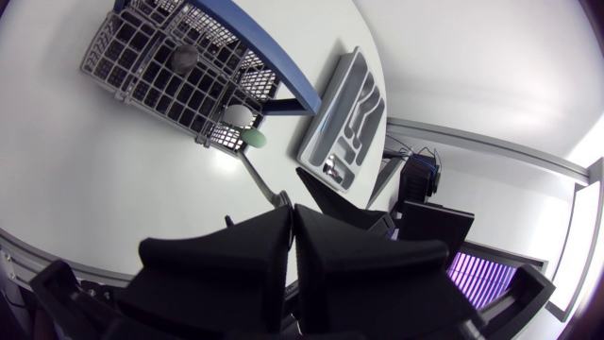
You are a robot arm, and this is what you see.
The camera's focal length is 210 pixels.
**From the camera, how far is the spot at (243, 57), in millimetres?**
Around 231 millimetres.

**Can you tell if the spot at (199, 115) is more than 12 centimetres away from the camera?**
yes

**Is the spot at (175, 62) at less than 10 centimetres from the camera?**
no

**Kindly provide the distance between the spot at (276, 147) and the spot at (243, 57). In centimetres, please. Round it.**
Close to 25 centimetres.

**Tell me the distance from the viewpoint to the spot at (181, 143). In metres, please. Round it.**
The camera is 0.31 metres from the spot at (181, 143).

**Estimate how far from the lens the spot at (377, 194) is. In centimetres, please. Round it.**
Estimated at 102 centimetres.

